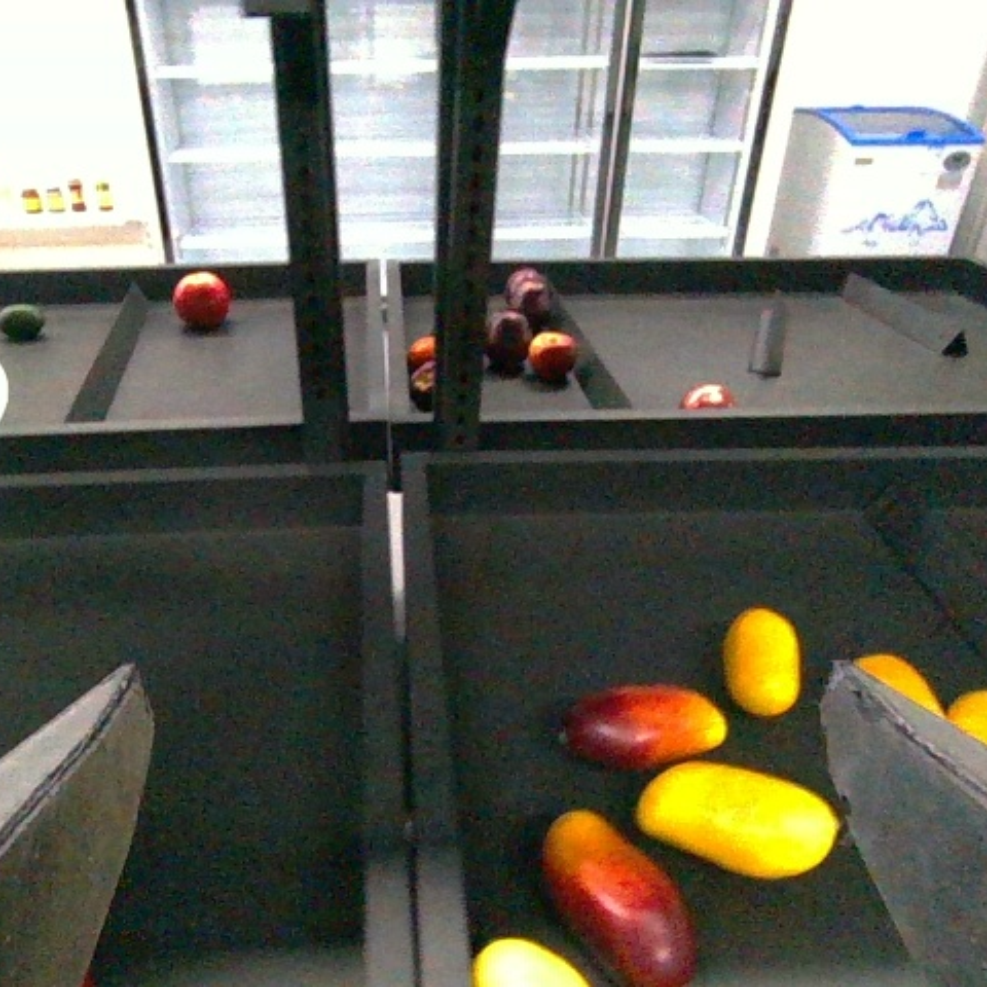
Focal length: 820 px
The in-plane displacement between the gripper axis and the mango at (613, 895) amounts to 114 millimetres to the right and 366 millimetres down.
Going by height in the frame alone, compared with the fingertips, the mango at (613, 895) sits lower.
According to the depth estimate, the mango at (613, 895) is 474 millimetres from the camera.
